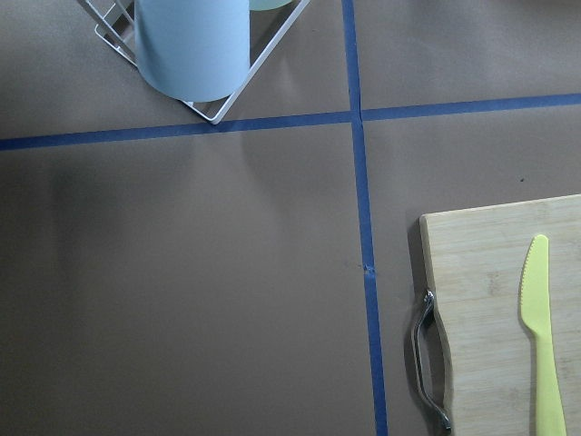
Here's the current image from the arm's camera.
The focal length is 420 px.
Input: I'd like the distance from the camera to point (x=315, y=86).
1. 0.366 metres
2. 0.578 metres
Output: 1
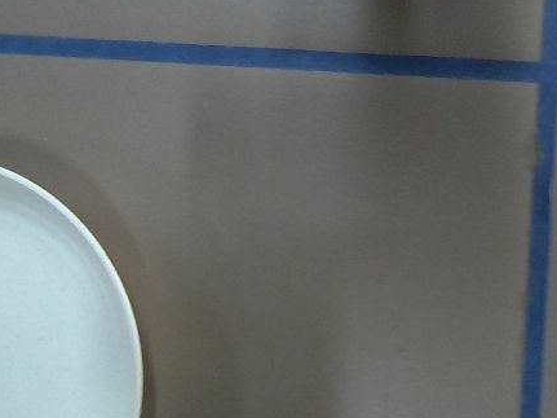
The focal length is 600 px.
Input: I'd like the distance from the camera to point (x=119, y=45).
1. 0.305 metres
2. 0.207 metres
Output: 1
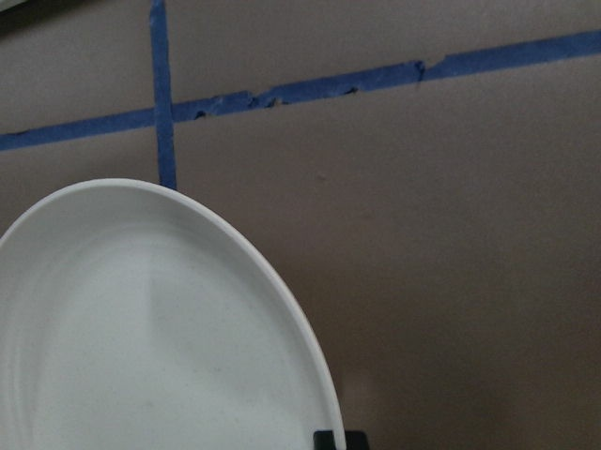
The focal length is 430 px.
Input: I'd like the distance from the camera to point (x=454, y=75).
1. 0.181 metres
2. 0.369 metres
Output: 1
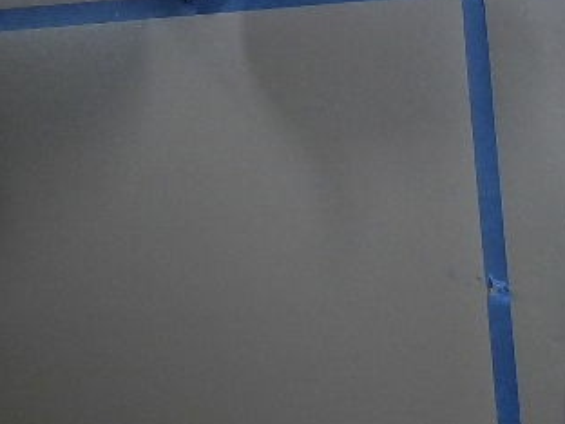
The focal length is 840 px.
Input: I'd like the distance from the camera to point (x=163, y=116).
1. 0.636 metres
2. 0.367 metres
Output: 2
